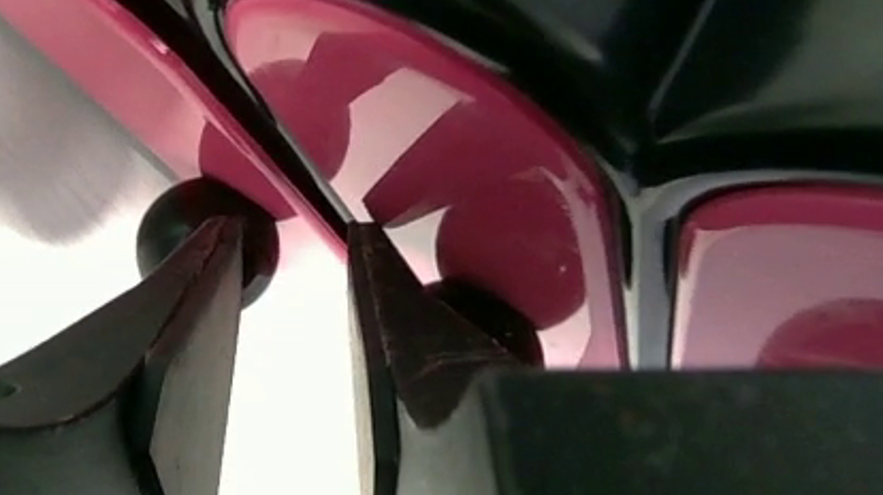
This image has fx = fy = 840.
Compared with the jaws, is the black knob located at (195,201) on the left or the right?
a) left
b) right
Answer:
a) left
